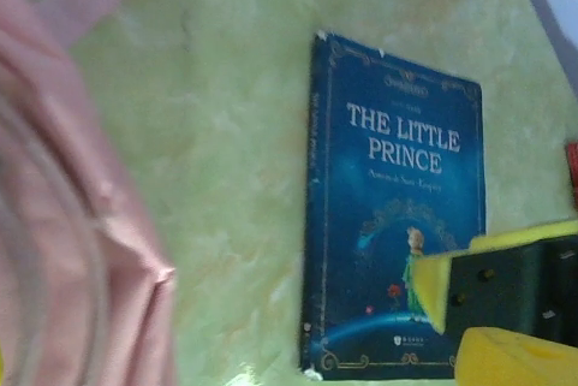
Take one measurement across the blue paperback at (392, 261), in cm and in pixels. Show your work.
True span ≈ 20.9 cm
Edge pixels: (388, 378), (401, 60)
Span in pixels = √((401 − 388)² + (378 − 60)²) = 318 px
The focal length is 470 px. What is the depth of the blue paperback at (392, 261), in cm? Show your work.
Depth = focal length × true span ÷ span in pixels = 470 × 20.9 ÷ 318 = 30.9 cm
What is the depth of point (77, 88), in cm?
16.9
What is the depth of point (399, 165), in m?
0.311
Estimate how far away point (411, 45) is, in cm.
35.6
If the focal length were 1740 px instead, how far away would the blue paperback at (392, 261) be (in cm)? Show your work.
Depth = focal length × true span ÷ span in pixels = 1740 × 20.9 ÷ 318 = 114.4 cm
